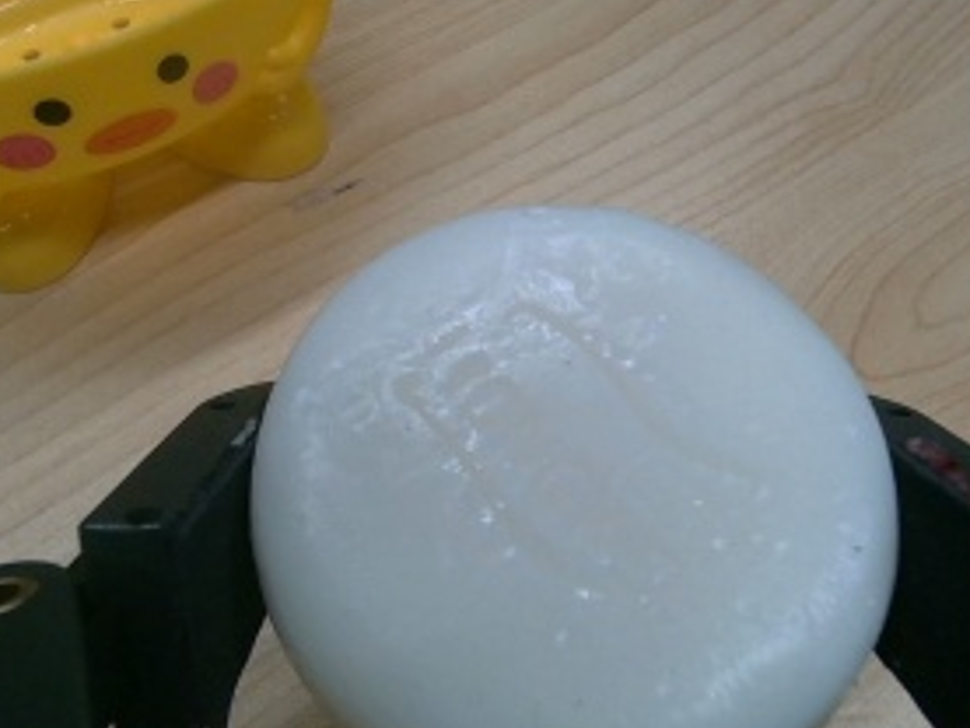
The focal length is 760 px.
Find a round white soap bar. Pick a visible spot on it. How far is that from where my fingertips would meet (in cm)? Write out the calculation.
Where the fingertips would meet: pixel (537, 439), depth ≈ 11.4 cm
Round white soap bar: pixel (572, 498), depth ≈ 7.0 cm
Ahead = object depth − fingertip depth = 7.0 − 11.4 = -4.4 cm
Right of the fingertips ≈ -0.1 cm
Down from the fingertips ≈ 0.3 cm
Total distance = √(ahead² + right² + down²) = √((-4.4)² + (-0.1)² + 0.3²) = 4.4 cm
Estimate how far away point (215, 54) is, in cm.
13.5
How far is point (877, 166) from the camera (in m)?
0.19
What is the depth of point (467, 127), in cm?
19.2
